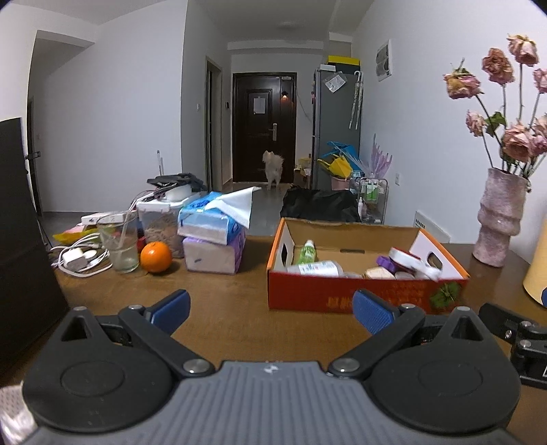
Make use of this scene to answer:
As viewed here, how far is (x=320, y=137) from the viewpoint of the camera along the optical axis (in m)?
2.846

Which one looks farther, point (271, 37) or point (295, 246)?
point (271, 37)

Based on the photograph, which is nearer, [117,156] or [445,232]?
[445,232]

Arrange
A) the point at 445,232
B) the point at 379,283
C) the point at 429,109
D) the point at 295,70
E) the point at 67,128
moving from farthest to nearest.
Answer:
the point at 295,70
the point at 67,128
the point at 429,109
the point at 445,232
the point at 379,283

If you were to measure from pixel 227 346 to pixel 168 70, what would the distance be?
285.4 cm

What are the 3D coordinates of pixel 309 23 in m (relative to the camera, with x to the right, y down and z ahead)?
(0.548, -3.021, 2.842)

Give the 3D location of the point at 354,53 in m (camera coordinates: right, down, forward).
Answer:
(1.104, -2.357, 2.727)

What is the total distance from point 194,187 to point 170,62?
254.3 cm

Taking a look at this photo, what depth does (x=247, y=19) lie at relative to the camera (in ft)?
9.090

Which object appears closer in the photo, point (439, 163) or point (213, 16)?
point (439, 163)

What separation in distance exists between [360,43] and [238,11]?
5.467 ft

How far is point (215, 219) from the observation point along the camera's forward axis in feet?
1.427

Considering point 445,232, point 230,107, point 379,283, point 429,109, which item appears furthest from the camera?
point 230,107

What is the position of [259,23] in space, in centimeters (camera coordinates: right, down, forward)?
(-19.7, -308.2, 293.6)

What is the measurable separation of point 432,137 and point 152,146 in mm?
2629

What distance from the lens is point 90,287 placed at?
0.392 metres

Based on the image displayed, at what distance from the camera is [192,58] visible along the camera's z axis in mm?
2431

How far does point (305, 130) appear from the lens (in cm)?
443.6

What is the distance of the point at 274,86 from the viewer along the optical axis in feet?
13.603

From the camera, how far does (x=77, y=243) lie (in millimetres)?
500

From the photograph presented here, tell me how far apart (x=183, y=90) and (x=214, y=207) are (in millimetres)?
2559

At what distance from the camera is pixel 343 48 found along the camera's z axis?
290.1 cm

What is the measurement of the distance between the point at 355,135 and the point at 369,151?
0.477 metres
